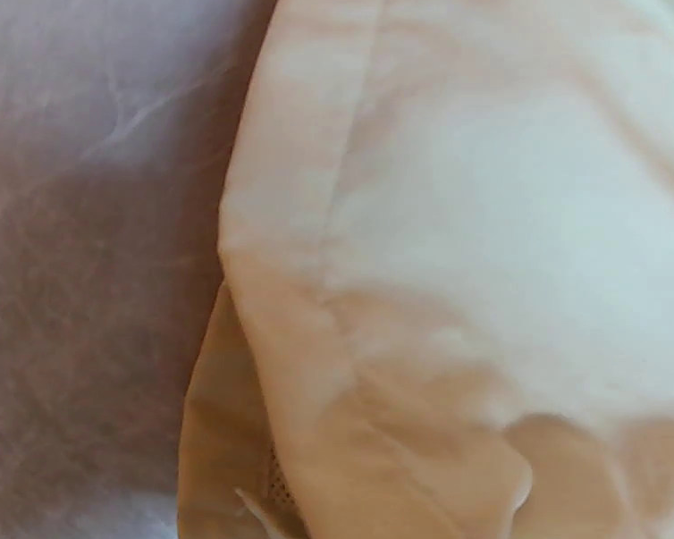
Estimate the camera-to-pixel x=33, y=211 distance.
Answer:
In this image, the depth of pixel x=33, y=211 is roughly 0.101m.
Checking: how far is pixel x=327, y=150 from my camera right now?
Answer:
Along the camera's viewing axis, pixel x=327, y=150 is 0.124m out.
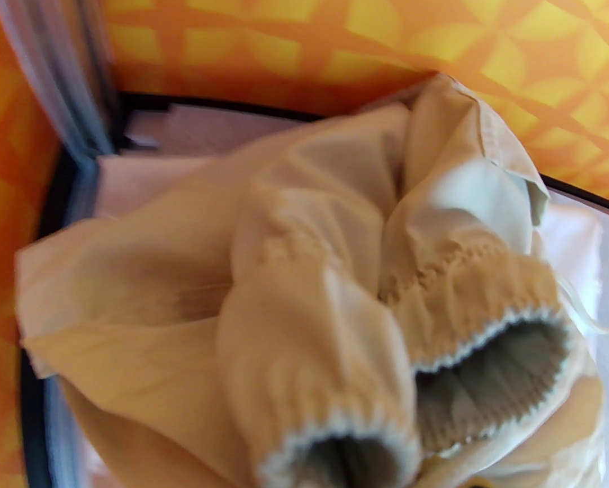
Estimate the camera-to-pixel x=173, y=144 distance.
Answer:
In this image, the depth of pixel x=173, y=144 is roughly 0.206m.
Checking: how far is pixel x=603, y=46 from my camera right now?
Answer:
Along the camera's viewing axis, pixel x=603, y=46 is 0.126m out.
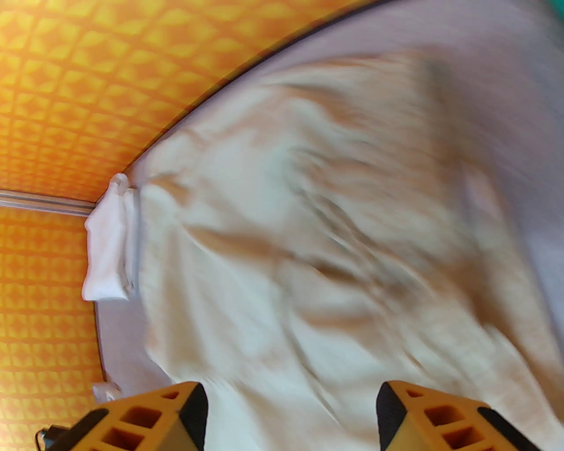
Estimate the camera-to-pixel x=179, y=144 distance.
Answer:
In this image, the depth of pixel x=179, y=144 is roughly 0.386m.
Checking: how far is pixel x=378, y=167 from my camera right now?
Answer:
Along the camera's viewing axis, pixel x=378, y=167 is 0.204m out.
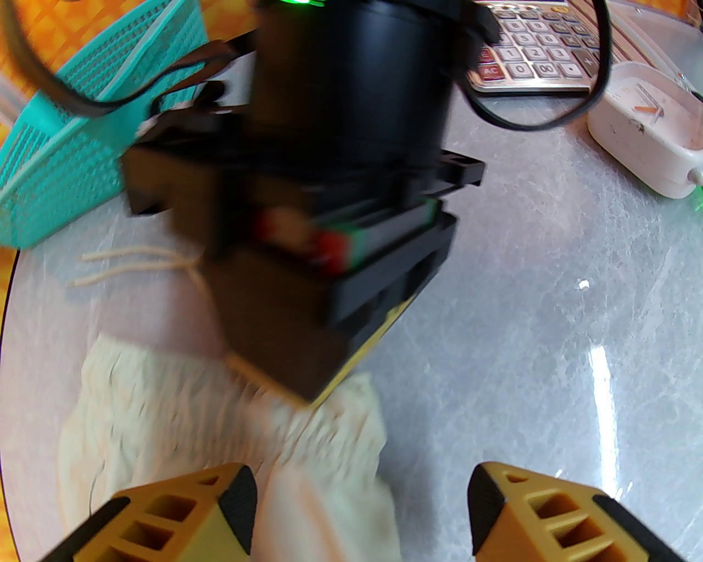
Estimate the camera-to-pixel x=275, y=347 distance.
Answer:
In this image, the depth of pixel x=275, y=347 is roughly 0.096m.
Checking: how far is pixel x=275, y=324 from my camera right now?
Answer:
Along the camera's viewing axis, pixel x=275, y=324 is 0.092m out.
